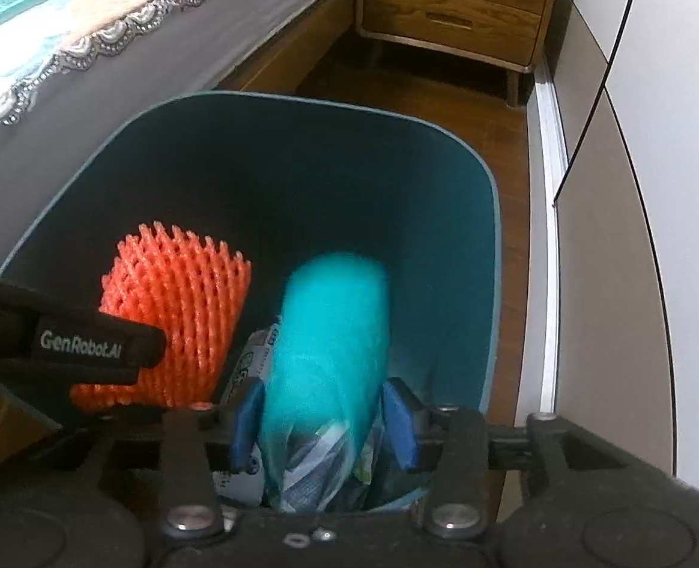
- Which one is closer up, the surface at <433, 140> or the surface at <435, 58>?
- the surface at <433, 140>
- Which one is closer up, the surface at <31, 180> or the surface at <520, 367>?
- the surface at <31, 180>
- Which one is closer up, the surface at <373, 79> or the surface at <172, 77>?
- the surface at <172, 77>
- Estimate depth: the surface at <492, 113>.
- 40.4 in
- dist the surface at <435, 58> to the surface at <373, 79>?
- 8.7 in
